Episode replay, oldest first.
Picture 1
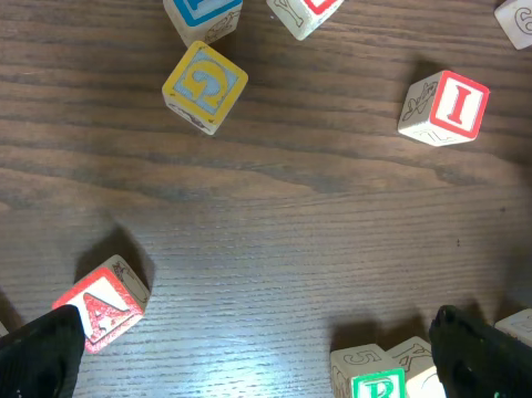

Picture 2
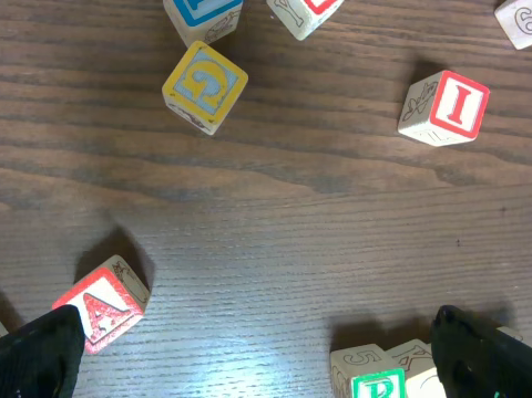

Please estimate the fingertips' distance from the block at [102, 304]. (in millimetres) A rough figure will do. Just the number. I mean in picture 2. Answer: 95
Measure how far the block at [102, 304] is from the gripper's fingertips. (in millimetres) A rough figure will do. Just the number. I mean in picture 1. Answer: 95
